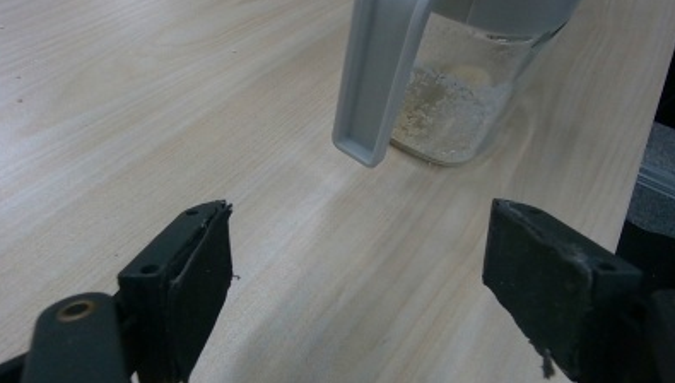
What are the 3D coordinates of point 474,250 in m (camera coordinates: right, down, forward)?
(0.057, 0.025, 0.155)

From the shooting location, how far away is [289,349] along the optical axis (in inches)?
4.91

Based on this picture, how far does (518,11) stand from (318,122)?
103 mm

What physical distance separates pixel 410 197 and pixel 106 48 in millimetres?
195

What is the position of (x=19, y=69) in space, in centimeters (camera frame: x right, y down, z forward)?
(-17.3, -6.6, 19.7)

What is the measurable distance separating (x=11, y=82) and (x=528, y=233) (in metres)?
0.248

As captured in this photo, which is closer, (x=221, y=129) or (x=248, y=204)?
(x=248, y=204)

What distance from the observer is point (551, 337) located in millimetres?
75

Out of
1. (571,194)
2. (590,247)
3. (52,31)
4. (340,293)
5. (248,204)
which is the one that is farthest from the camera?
(52,31)

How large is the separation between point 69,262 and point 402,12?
14.4 centimetres

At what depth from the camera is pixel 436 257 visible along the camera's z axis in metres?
0.151

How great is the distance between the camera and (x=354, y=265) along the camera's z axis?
0.146 m

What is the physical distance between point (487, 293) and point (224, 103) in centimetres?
15.5

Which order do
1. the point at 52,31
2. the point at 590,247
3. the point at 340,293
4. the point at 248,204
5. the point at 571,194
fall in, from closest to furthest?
the point at 590,247, the point at 340,293, the point at 248,204, the point at 571,194, the point at 52,31

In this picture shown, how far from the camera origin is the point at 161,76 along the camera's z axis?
20.4cm

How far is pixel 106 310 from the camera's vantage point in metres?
0.061

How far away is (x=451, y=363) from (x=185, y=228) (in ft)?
0.329

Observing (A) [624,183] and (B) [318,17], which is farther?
(B) [318,17]

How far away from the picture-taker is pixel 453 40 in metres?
0.133

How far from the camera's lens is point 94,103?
0.187m

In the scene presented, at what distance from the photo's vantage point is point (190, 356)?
0.072 meters

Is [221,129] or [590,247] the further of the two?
[221,129]

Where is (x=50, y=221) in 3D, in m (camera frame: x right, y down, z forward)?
(-0.114, 0.012, 0.144)
